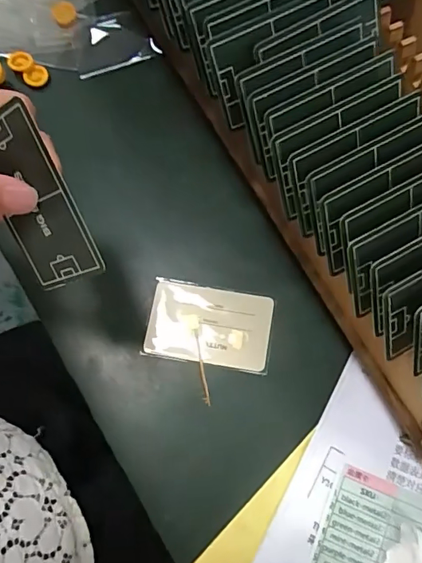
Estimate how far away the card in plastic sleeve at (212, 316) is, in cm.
32.0
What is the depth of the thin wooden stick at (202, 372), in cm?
31.4
